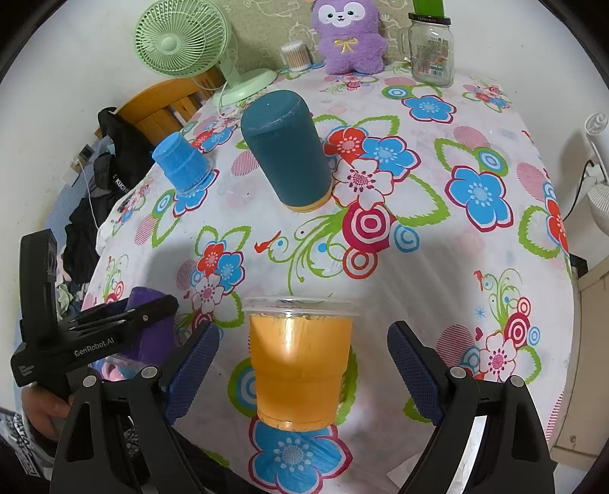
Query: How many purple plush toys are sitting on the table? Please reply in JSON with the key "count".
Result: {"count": 1}
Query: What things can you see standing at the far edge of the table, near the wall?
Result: A green fan, a small whitish cylinder, a plush toy and a glass jar
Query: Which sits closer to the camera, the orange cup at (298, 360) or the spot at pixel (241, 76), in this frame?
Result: orange cup at (298, 360)
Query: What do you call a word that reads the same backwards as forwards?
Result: A palindrome
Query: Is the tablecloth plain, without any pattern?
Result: No, it is covered in colourful flowers, leaves and circles.
